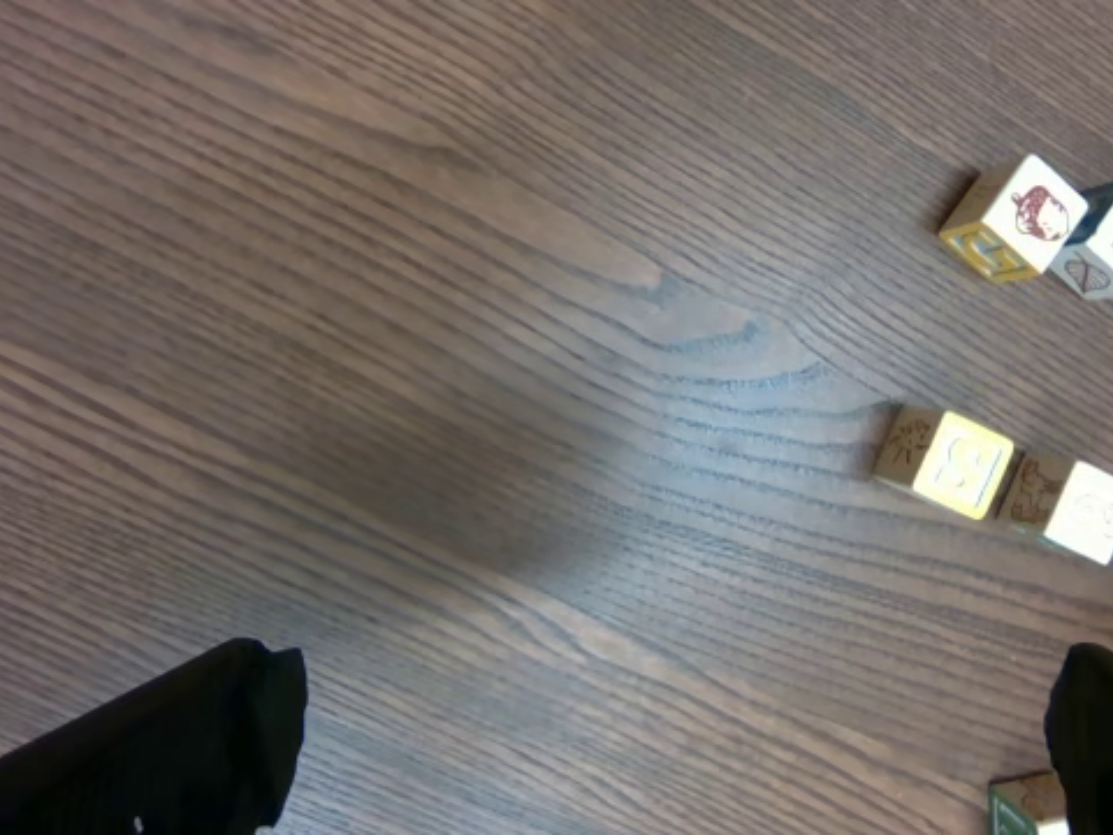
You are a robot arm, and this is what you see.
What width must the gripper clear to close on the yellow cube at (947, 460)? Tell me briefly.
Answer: The estimated width of the yellow cube at (947, 460) is 1.7 inches.
